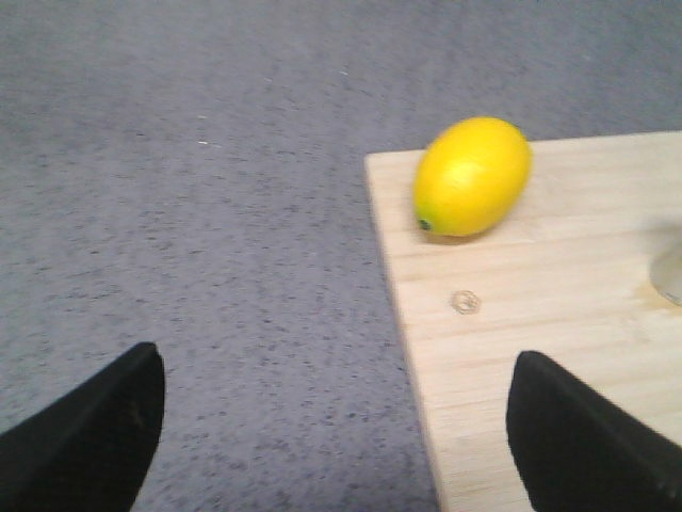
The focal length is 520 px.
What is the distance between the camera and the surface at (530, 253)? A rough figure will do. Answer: 34 cm
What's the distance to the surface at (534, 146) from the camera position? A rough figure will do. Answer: 41 cm
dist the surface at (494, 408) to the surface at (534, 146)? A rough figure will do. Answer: 22 cm
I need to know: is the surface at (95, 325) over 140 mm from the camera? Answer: yep
